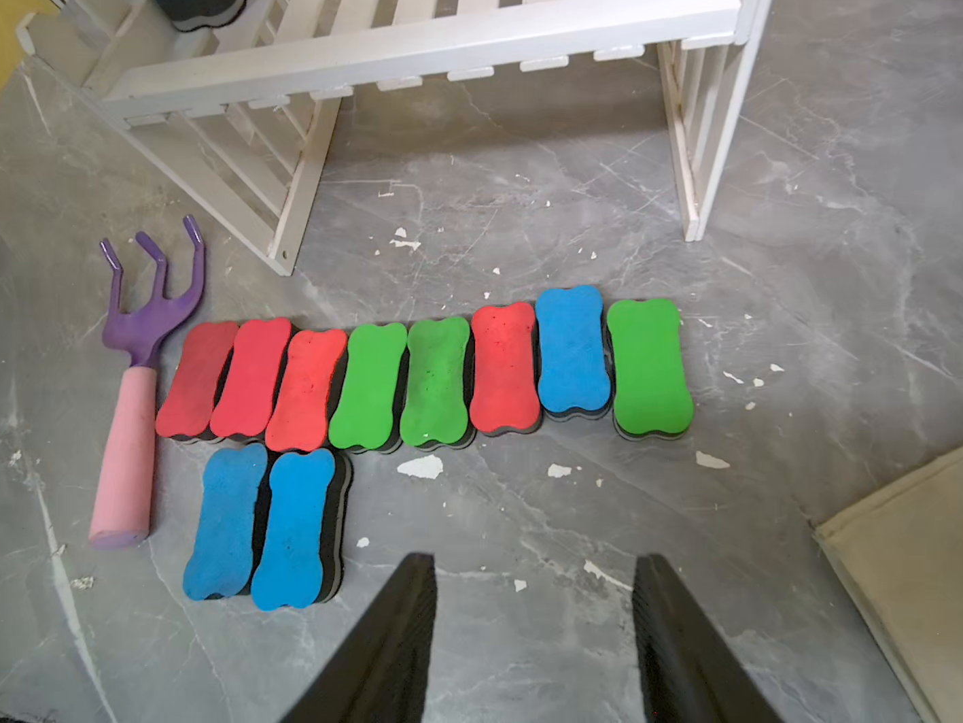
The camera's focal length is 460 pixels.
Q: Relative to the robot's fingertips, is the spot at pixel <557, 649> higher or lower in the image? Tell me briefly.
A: In the image, the spot at pixel <557, 649> appears lower than the robot's fingertips.
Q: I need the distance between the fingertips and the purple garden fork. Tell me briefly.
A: approx 13.9 inches
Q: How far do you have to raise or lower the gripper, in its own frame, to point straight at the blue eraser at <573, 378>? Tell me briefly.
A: Shift 1.9 inches down.
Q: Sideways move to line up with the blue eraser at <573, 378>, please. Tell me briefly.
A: Roughly 1.0 inches right.
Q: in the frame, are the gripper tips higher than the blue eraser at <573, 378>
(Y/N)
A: N.
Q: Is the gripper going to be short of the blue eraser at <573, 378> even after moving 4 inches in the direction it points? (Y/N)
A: Y
